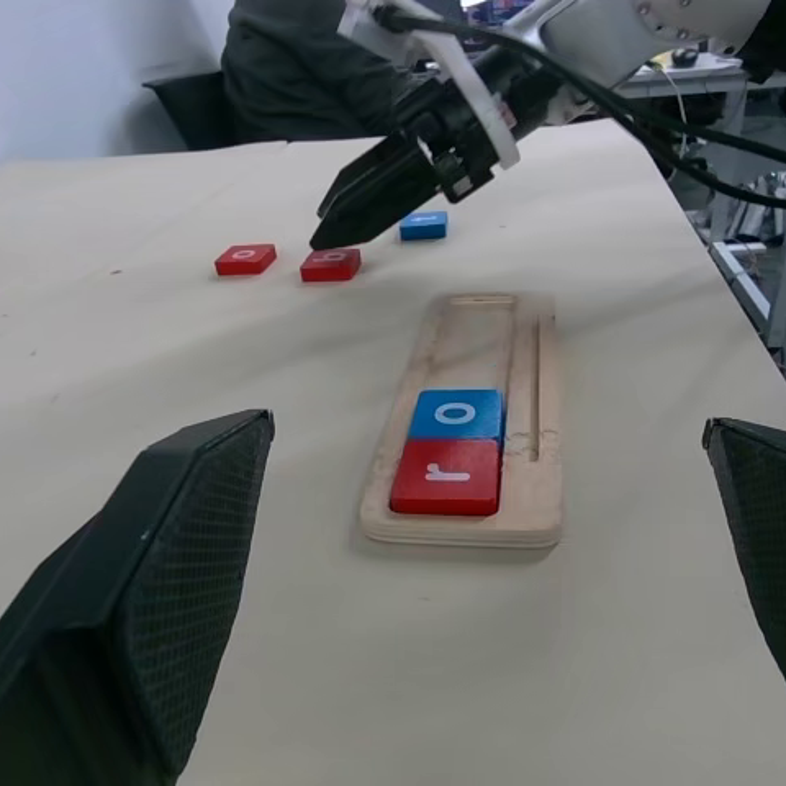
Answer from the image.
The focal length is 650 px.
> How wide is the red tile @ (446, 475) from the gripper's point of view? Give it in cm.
3.0 cm, roughly.
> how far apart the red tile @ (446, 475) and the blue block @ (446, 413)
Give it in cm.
It's about 3.2 cm.
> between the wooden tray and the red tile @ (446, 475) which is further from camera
It's the wooden tray.
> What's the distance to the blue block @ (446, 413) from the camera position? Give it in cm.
Close to 21.4 cm.
